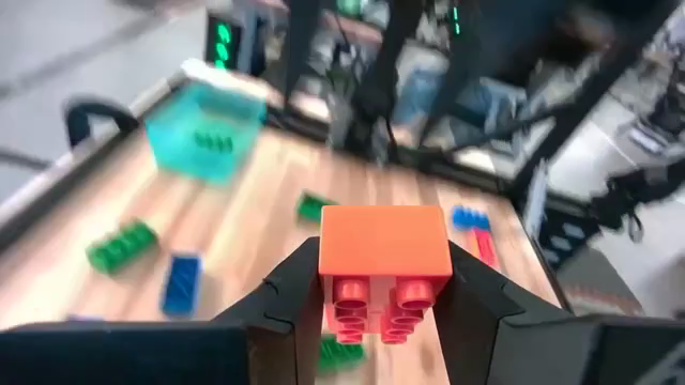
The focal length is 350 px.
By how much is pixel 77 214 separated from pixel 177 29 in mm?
3299

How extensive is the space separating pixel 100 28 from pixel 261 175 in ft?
10.03

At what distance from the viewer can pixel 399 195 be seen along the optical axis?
25.85 inches

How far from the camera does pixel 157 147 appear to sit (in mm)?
497

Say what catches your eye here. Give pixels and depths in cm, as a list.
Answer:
- orange brick (384, 272): 7.9 cm

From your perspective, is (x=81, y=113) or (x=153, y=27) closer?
(x=81, y=113)

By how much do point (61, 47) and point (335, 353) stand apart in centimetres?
297.0

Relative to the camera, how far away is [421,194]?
0.68 m

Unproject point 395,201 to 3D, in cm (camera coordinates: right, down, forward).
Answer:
(9.3, 1.1, 63.8)

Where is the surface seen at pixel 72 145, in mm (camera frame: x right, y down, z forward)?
(-406, -74, 510)

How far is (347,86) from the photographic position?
648 mm

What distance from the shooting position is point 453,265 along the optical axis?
85mm

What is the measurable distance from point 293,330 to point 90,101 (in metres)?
0.60

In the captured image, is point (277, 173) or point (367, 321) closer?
point (367, 321)

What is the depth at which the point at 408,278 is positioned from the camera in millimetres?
81

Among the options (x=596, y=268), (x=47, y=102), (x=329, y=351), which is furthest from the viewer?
(x=596, y=268)

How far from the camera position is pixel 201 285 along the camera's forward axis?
0.40m

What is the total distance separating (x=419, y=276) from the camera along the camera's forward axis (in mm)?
81
